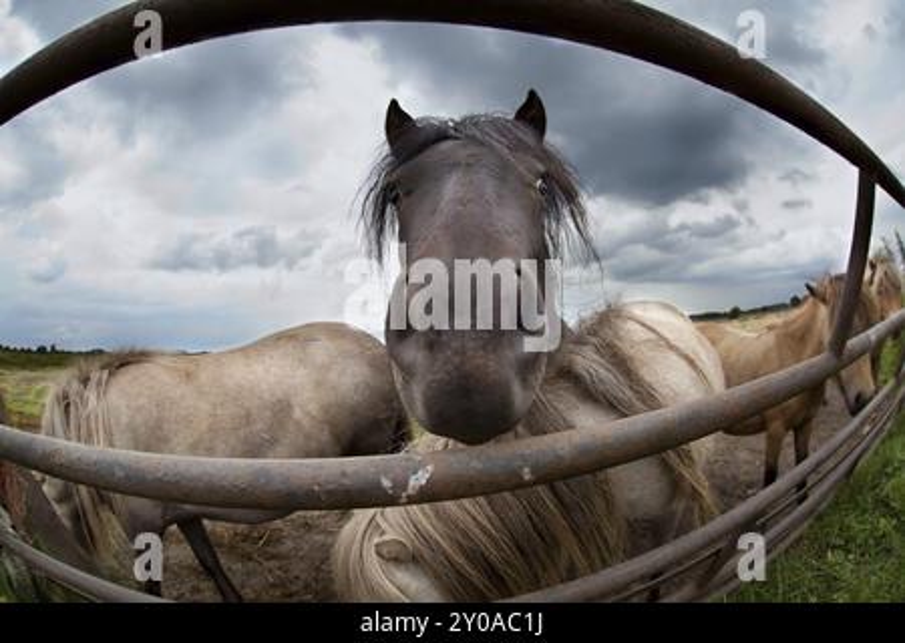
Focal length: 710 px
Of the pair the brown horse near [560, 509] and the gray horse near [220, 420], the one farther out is the gray horse.
